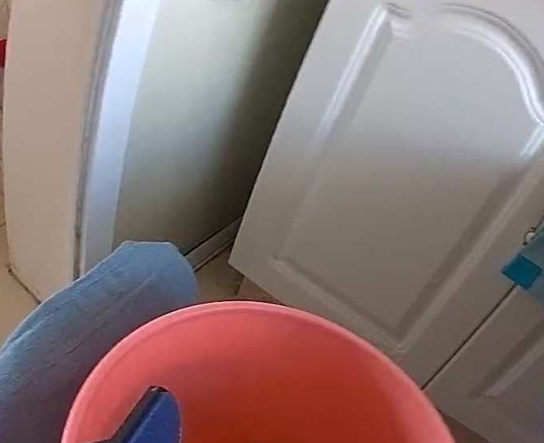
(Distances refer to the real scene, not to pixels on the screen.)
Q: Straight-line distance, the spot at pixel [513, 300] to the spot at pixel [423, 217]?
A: Looks like 17 cm.
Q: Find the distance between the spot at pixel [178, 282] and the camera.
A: Looks like 36 cm.
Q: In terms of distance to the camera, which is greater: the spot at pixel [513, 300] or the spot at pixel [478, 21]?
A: My answer is the spot at pixel [513, 300].
